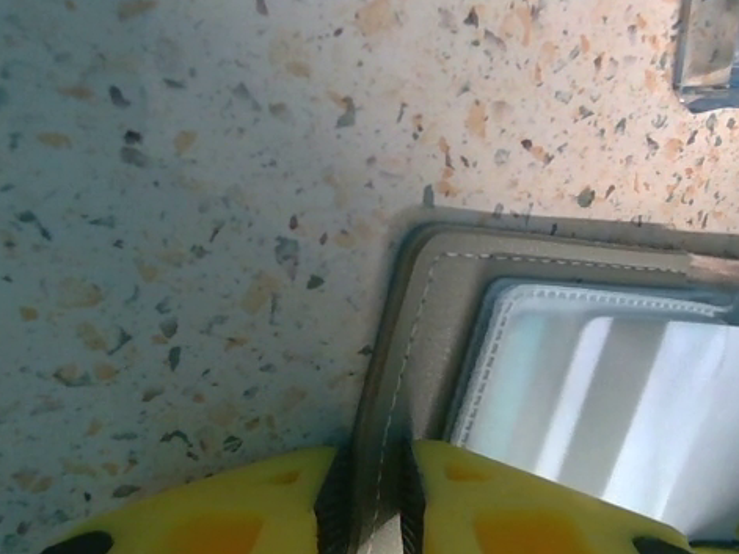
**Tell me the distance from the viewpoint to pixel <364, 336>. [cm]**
The range from the camera to pixel <364, 336> is 9 cm.

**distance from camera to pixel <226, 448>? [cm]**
The camera is separated from pixel <226, 448> by 8 cm.

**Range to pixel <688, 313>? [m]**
In camera coordinates, pixel <688, 313> has a depth of 0.11 m.

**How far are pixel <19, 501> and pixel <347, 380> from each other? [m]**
A string stretched from pixel <19, 501> to pixel <347, 380> would measure 0.04 m.

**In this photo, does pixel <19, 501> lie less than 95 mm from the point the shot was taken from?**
yes

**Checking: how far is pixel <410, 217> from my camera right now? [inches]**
The z-distance from the camera to pixel <410, 217> is 3 in.

